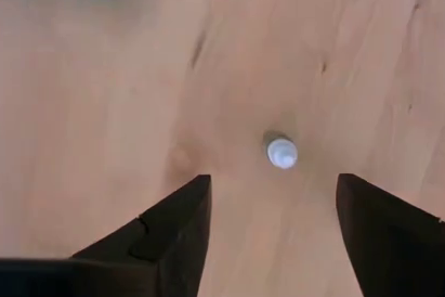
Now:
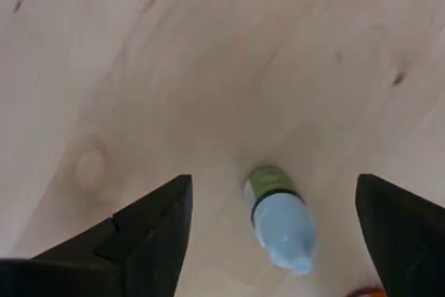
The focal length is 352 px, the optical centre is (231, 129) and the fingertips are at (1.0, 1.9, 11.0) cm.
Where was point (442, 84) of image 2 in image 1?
[349, 62]
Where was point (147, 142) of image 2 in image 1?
[207, 136]
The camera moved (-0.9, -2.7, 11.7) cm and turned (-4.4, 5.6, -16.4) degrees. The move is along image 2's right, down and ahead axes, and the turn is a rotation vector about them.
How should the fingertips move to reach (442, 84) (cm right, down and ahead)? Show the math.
In image 1: (349, 62)
Lens distortion: small
Corrected for the turn = (349, 62) rotated by (4.4, -5.6, 16.4) degrees = (331, 67)
Parallax in x = 331 - 442 = -111 px
Pixels from centre = 331 - 231 = 100 px
Depth = (focal length * move right - pixels from centre * move ahead) / parallax = (352 * (-0.9) - 100 * 11.7) / (-111) = (-316.8 - 1170) / (-111) = -1486.8 / (-111) = 13.4 cm
Right of the camera = (x - centre x) * depth / focal length = (442 - 231) * 13.4 / 352 = 8.0 cm
Down from the camera = (y - centre y) * depth / focal length = (84 - 129) * 13.4 / 352 = -1.7 cm
From the fingertips = (right, down, depth) - fingertips = (8.0, -1.7, 13.4) - (1.0, 1.9, 11.0) = (7.0, -3.6, 2.4) cm
Would the fingertips close on that exact spot? no
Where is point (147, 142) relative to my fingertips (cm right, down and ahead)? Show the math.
In image 1: (207, 136)
Lens distortion: small
Corrected for the turn = (207, 136) rotated by (4.4, -5.6, 16.4) degrees = (175, 97)
Parallax in y = 97 - 142 = -45 px
Pixels from centre = 97 - 129 = -32 px
Depth = (focal length * move down - pixels from centre * move ahead) / parallax = (352 * (-2.7) - (-32) * 11.7) / (-45) = (-950.4 - (-374.4)) / (-45) = -576 / (-45) = 12.8 cm
Right of the camera = (x - centre x) * depth / focal length = (147 - 231) * 12.8 / 352 = -3.1 cm
Down from the camera = (y - centre y) * depth / focal length = (142 - 129) * 12.8 / 352 = 0.5 cm
From the fingertips = (right, down, depth) - fingertips = (-3.1, 0.5, 12.8) - (1.0, 1.9, 11.0) = (-4.1, -1.4, 1.8) cm
Would the fingertips close on that exact spot? no
